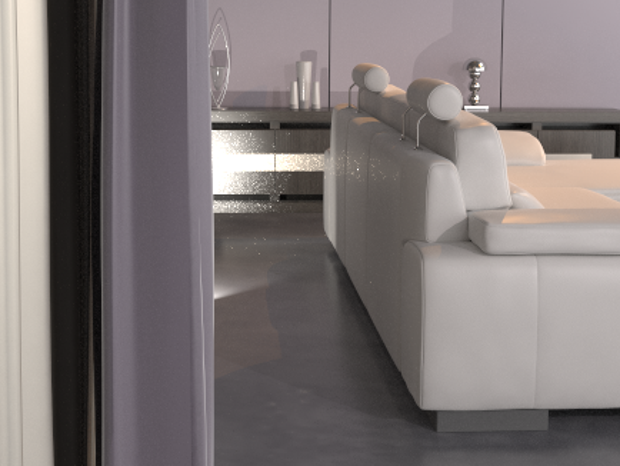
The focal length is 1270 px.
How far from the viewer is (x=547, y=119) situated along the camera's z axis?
6.92 metres

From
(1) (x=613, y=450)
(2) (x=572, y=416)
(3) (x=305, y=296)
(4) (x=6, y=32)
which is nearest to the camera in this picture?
(4) (x=6, y=32)

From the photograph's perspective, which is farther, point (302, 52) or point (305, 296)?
point (302, 52)

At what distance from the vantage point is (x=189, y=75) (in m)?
1.57

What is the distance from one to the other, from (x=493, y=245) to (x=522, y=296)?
0.48 feet

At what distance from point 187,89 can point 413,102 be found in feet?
6.95

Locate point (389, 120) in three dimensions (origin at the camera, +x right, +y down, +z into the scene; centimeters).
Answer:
(29, -40, 453)

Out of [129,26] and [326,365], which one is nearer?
[129,26]

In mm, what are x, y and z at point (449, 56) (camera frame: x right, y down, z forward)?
(803, -1017, 7237)

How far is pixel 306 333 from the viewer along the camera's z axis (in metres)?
4.19

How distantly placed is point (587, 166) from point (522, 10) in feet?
6.58

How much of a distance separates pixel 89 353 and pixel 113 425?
1.86 ft

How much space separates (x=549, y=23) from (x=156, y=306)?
609 cm

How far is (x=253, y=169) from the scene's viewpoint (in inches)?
269

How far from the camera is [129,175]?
1.49 m

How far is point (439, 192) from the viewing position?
3.24 metres

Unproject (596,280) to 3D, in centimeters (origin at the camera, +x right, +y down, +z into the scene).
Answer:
(71, 12, 312)

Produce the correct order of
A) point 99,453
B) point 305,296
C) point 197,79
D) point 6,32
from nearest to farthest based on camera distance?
point 6,32 → point 197,79 → point 99,453 → point 305,296

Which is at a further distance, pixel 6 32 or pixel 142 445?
pixel 142 445

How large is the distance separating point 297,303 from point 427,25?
3024mm

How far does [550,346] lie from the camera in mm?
3133

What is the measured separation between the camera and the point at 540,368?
124 inches

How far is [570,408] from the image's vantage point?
125 inches
